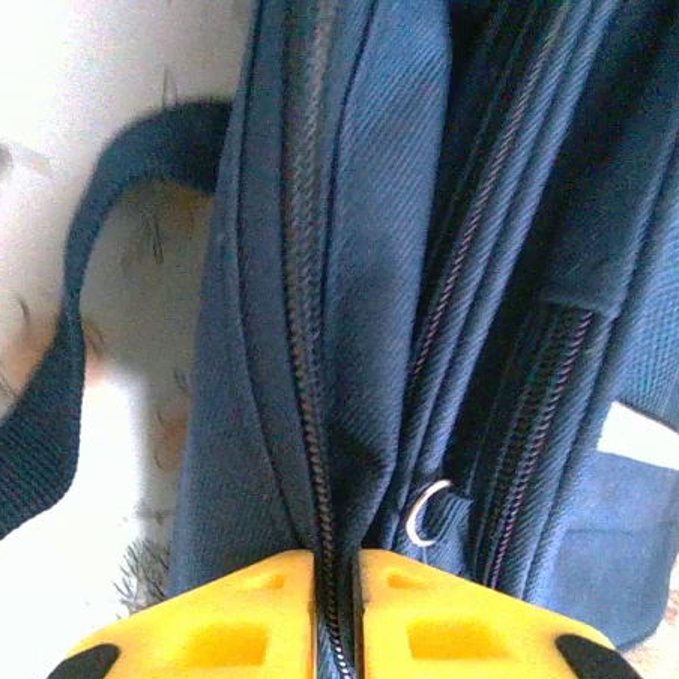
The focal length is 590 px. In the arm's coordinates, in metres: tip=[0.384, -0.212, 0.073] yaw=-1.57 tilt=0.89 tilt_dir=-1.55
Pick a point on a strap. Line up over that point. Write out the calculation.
Strap: at (5, 466)
Where the gripper would land: (128, 450)
Error right in the image: about -0.025 m
Error up in the image: about 0.010 m, ignoring height (the point only appears below the landing spot because of the viewpoint)
Image right, in the arm's axes = (cos(yaw), sin(yaw)) = (cos(-1.57), sin(-1.57)) = (0.001, -1.000)
Image up, in the arm's axes = (-sin(yaw), cos(yaw)) = (1.000, 0.001)
Move = error right * image right + error up * image up = -0.025 * (0.001, -1.000) + 0.010 * (1.000, 0.001) = (0.010, 0.025) m
Goal = tip + move = (0.384, -0.212) + (0.010, 0.025) = (0.394, -0.187) m
Distance to move = sqrt(0.010^2 + 0.025^2) = 0.027 m
Already lined up (within 0.02 m)? 0.027 >= 0.02, so no
